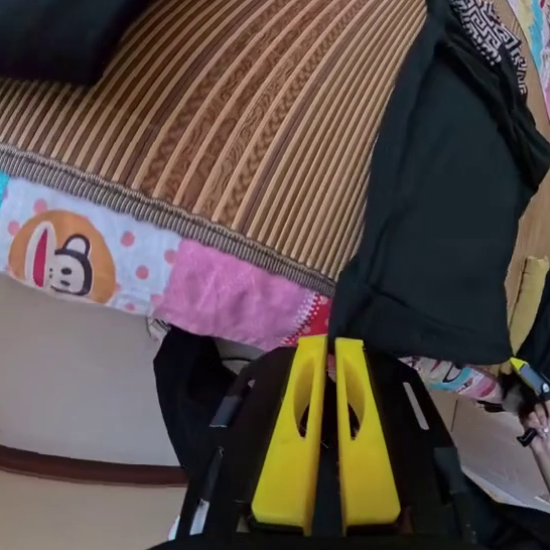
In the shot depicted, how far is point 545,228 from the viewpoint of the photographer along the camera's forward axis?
67.8cm

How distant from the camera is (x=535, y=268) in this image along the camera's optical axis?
1.897 ft

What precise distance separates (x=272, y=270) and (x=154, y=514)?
1.039 metres

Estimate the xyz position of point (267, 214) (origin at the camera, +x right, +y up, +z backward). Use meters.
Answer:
(-0.006, 0.046, -0.217)

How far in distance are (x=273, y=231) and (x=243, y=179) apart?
45 mm

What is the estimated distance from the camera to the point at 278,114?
20.9cm

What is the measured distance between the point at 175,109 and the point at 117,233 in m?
0.087

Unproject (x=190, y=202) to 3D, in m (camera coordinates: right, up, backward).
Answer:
(-0.056, 0.049, -0.189)

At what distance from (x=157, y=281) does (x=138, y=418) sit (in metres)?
0.879

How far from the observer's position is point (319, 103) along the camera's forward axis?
0.738ft

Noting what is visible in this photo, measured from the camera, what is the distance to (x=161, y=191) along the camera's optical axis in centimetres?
17.8

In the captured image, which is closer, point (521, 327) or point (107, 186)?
point (107, 186)

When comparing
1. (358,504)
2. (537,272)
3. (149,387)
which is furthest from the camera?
(149,387)

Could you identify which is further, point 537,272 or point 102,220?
point 537,272

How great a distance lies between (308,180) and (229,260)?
3.65 inches

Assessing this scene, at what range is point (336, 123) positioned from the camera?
0.239 metres

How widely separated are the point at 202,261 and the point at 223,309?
4.3 centimetres

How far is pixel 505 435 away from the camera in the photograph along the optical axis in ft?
5.177

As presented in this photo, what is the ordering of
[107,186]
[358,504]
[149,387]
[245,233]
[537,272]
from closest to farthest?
1. [358,504]
2. [107,186]
3. [245,233]
4. [537,272]
5. [149,387]

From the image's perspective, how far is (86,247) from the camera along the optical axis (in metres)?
0.161

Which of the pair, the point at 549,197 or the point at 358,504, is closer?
the point at 358,504

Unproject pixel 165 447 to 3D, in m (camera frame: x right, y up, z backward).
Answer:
(-0.429, -0.594, -0.882)

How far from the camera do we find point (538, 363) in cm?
52.5
